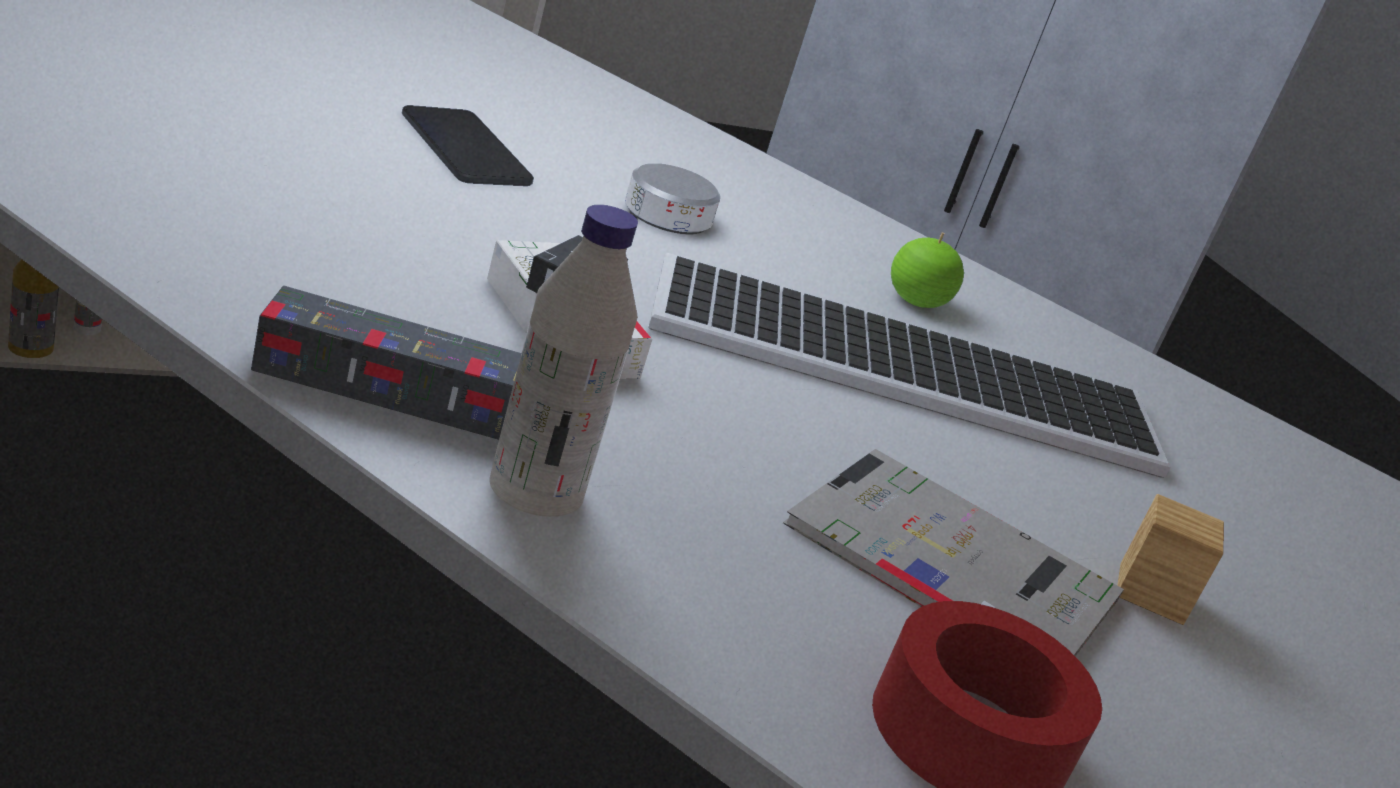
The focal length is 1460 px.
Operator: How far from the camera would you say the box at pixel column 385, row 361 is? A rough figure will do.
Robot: 0.9 metres.
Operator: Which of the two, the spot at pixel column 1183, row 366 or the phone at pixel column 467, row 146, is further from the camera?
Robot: The spot at pixel column 1183, row 366.
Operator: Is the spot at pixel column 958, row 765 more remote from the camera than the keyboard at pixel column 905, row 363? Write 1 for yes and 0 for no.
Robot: 0
